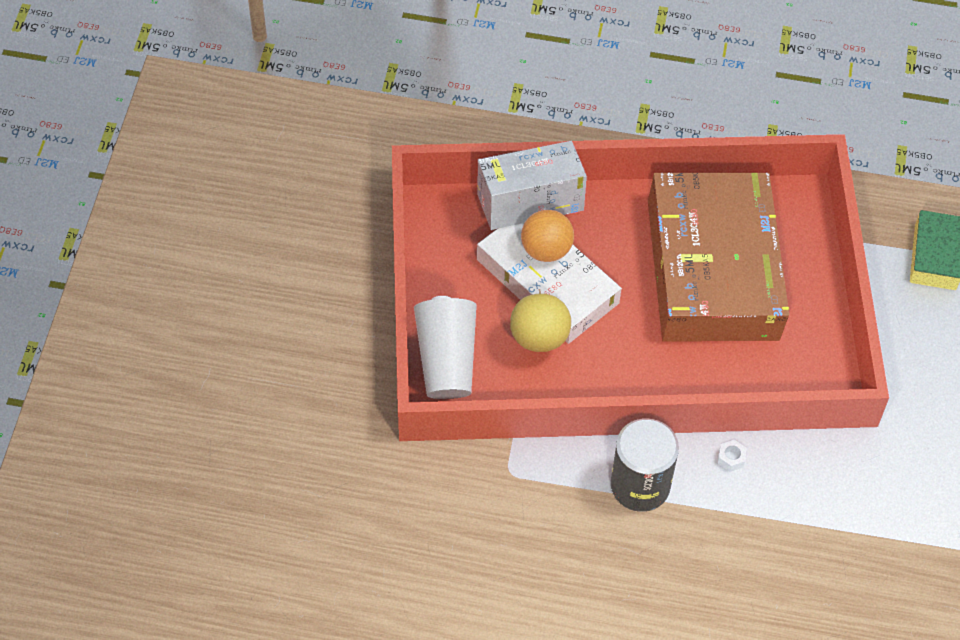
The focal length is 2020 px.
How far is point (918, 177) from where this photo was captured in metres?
3.770

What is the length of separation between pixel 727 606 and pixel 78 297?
918mm

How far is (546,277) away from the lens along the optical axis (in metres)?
2.593

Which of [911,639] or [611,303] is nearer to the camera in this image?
[911,639]

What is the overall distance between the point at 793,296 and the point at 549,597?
0.534 m

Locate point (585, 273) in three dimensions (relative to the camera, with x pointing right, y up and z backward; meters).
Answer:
(0.136, 0.060, -2.597)

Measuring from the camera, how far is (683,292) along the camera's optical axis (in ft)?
8.359

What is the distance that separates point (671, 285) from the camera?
255.2 centimetres

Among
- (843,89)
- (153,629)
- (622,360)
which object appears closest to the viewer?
(153,629)

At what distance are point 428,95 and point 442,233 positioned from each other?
4.008 feet

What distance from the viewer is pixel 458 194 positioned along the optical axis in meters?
2.705

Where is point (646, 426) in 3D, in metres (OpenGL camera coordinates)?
(0.198, -0.127, -2.404)

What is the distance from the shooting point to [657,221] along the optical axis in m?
2.616

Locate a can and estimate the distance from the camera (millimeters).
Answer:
(644, 464), 2378 millimeters

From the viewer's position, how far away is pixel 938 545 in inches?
96.47

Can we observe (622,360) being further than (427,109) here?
No

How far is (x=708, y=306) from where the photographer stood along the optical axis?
8.330 feet

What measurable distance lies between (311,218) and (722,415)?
24.10 inches
